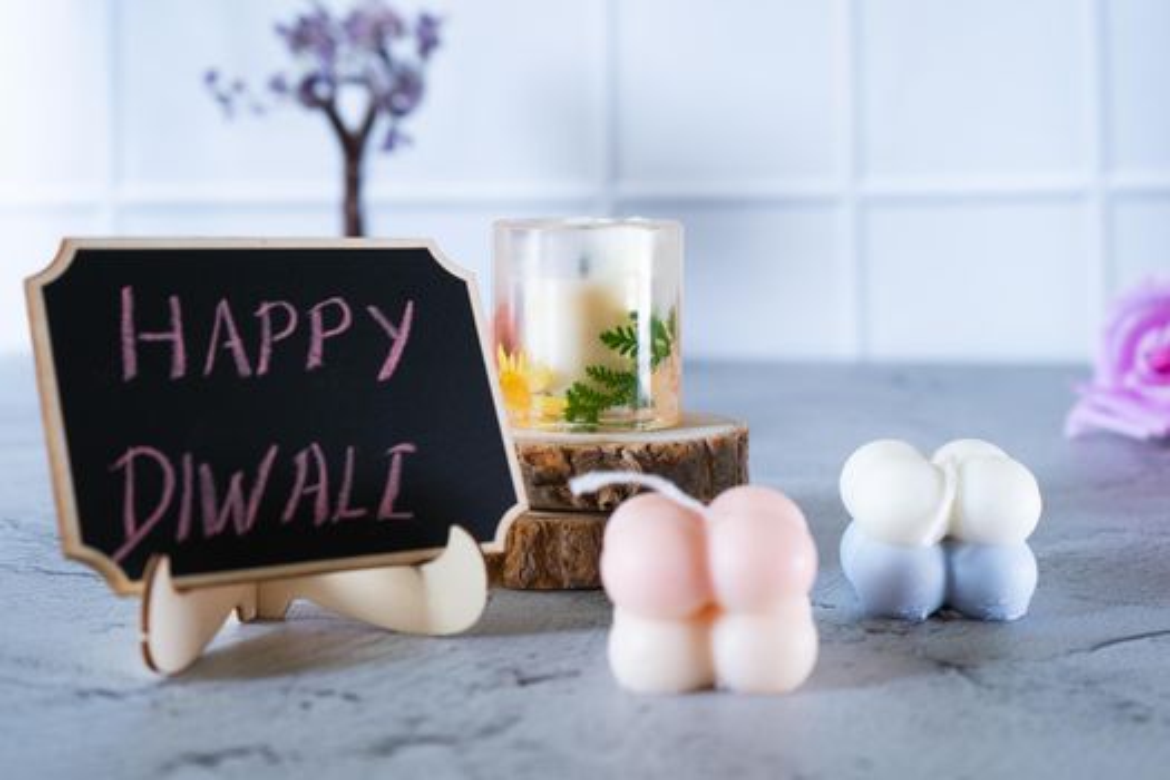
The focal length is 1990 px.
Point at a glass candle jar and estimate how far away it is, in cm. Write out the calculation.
Location: (589, 322)
Opposite edges: (578, 219), (600, 429)
Size in pixels = √((600 - 578)² + (429 - 219)²) = 211 px
Actual size ≈ 6.1 cm
Distance from the camera = focal length × actual size / size in pixels = 1990 × 6.1 / 211 = 57.5 cm
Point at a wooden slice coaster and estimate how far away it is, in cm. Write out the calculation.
Location: (638, 451)
Opposite edges: (522, 471), (745, 451)
Size in pixels = √((745 - 522)² + (471 - 451)²) = 224 px
Actual size ≈ 6.4 cm
Distance from the camera = focal length × actual size / size in pixels = 1990 × 6.4 / 224 = 56.9 cm
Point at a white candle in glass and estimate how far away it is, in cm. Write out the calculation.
Location: (585, 304)
Opposite edges: (538, 364), (640, 230)
Size in pixels = √((640 - 538)² + (364 - 230)²) = 168 px
Actual size ≈ 4.9 cm
Distance from the camera = focal length × actual size / size in pixels = 1990 × 4.9 / 168 = 58.0 cm
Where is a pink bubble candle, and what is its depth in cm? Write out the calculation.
Location: (707, 589)
Opposite edges: (573, 480), (810, 671)
Size in pixels = √((810 - 573)² + (671 - 480)²) = 304 px
Actual size ≈ 7.2 cm
Distance from the camera = focal length × actual size / size in pixels = 1990 × 7.2 / 304 = 47.1 cm
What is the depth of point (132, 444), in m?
0.489
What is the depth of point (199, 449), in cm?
49.8
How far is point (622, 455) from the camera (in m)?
0.560
